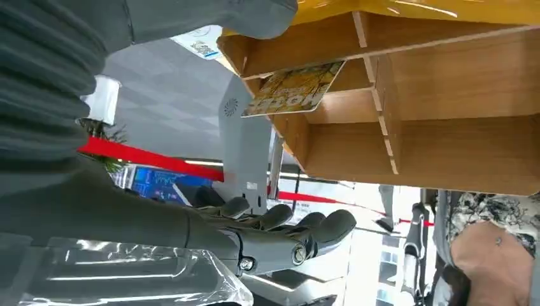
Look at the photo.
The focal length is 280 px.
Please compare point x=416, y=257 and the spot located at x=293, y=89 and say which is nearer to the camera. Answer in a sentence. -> Looking at point x=416, y=257 and the spot located at x=293, y=89, the camera sits closer to the spot located at x=293, y=89.
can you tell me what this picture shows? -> it's a tilted indoor view with a dark robotic hand near a wooden shelf unit, a red strap or band in the background, and some clear plastic at the bottom left.
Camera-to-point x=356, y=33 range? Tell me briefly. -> Point x=356, y=33 lies at roughly 0.166 m from the camera.
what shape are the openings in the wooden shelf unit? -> they look like rectangular box-shaped compartments.
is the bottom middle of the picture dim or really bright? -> it's really bright, with the area there looking washed out.
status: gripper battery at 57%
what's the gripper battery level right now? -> the gripper battery is at 57%.
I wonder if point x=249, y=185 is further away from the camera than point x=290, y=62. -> yes
